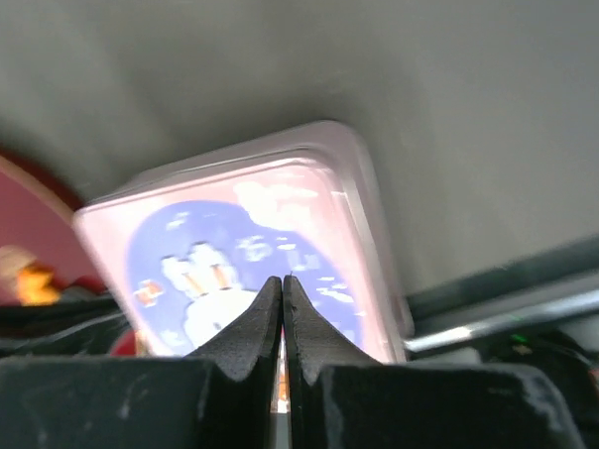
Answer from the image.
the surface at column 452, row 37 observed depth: 0.197 meters
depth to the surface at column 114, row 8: 0.235 meters
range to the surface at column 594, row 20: 0.180 meters
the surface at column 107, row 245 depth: 0.248 meters
